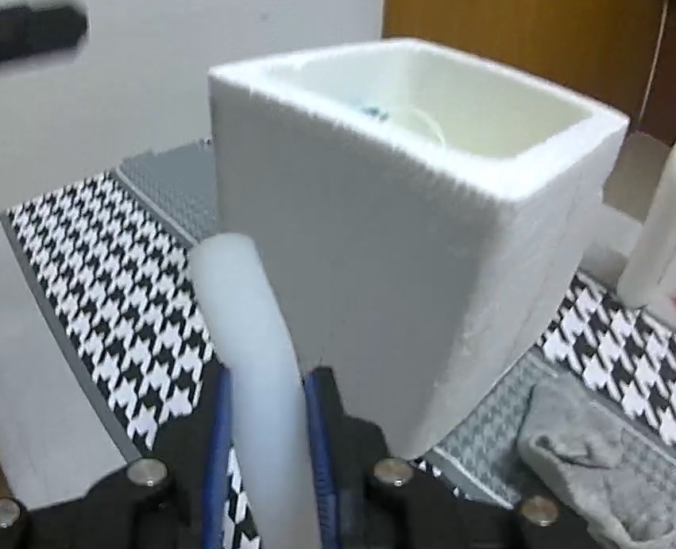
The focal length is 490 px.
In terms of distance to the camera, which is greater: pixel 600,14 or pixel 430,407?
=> Pixel 600,14.
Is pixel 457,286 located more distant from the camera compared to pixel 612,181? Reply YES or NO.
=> NO.
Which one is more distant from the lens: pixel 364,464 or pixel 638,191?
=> Pixel 638,191.
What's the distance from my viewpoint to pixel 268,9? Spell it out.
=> One hundred twenty-three centimetres.
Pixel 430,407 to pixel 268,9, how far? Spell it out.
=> One hundred thirty-three centimetres.
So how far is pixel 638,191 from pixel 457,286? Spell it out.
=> Two hundred seventy-three centimetres.
